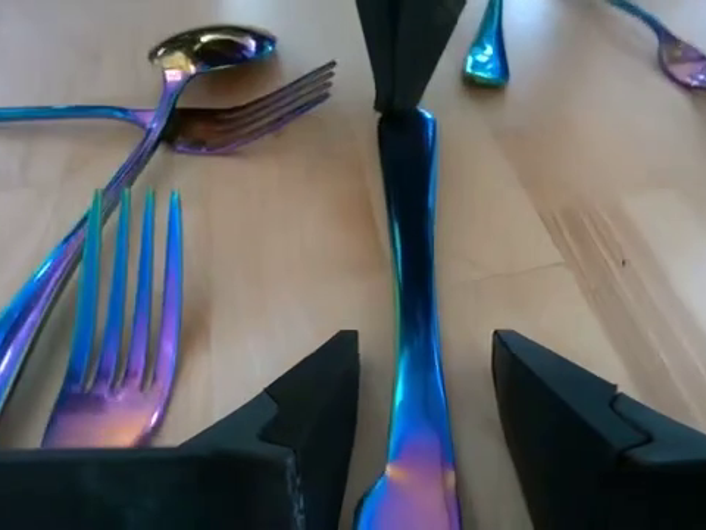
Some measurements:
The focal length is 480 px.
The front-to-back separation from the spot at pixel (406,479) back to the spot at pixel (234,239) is 0.047 meters.
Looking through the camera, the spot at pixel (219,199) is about 0.148 meters away.
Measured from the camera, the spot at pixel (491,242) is 0.131 meters away.
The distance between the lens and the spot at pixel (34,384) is 0.112 meters.
